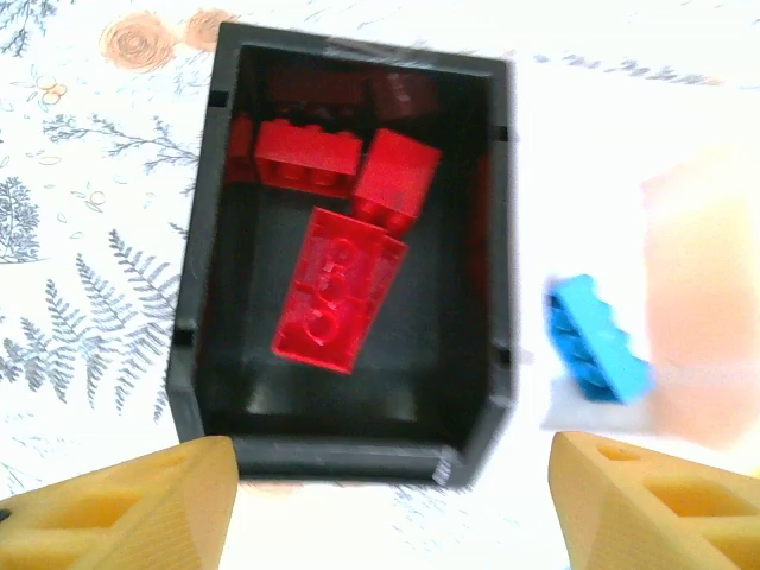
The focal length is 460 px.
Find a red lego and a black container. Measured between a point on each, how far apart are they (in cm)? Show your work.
Red lego: at (399, 166), depth ~ 22.4 cm
Black container: at (420, 409), depth ~ 23.6 cm
Gap across the image ~ 12.1 cm
Depth gap = 23.6 - 22.4 = 1.2 cm
Total distance = sqrt(gap across the image**2 + depth gap**2) = sqrt(12.1**2 + 1.2**2) = 12.2 cm
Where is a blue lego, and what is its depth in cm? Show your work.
Pixel: (591, 344)
Edges: (554, 284), (631, 403)
Size in pixels = sqrt((631 - 554)**2 + (403 - 284)**2) = 142 px
True size ~ 6.6 cm
Distance = focal length * true size / size in pixels = 460 * 6.6 / 142 = 21.4 cm
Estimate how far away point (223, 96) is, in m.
0.173
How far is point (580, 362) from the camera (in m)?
0.242
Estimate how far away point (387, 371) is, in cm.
23.7
